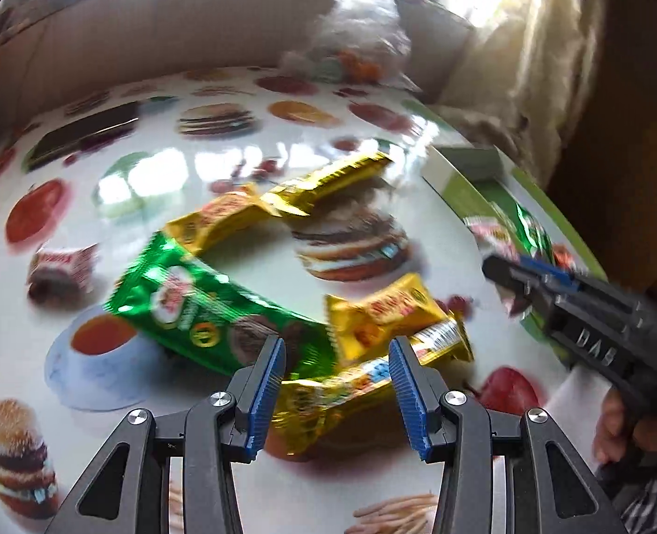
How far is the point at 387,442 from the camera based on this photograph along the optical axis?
0.437 ft

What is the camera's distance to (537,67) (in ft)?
1.36

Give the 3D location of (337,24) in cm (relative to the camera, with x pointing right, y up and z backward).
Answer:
(1.2, 38.2, -33.1)

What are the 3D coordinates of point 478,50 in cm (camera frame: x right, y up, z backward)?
(38.6, 56.8, -50.9)

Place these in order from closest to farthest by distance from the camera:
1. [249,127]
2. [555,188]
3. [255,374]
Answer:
1. [255,374]
2. [249,127]
3. [555,188]

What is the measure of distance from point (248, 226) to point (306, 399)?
12.5 centimetres

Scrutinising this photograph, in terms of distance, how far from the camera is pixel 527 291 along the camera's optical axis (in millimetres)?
130

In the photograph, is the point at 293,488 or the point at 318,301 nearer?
the point at 293,488

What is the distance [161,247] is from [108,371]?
7.9cm

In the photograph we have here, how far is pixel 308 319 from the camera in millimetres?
152

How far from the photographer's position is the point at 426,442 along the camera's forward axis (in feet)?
0.21

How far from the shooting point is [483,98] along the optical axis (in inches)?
23.67

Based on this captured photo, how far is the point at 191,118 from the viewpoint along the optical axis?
272 mm

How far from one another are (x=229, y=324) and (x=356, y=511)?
119 millimetres

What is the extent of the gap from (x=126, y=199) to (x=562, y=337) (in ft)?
0.96

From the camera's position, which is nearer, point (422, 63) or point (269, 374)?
point (269, 374)

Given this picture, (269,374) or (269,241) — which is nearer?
(269,374)

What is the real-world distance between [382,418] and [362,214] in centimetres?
15.5

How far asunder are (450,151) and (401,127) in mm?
106

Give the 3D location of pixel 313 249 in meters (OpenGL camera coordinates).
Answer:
(-0.010, 0.012, -0.198)

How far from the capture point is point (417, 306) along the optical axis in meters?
0.17

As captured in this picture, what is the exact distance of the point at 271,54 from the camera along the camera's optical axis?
1.413 feet

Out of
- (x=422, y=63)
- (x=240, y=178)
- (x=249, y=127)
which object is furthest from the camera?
(x=422, y=63)
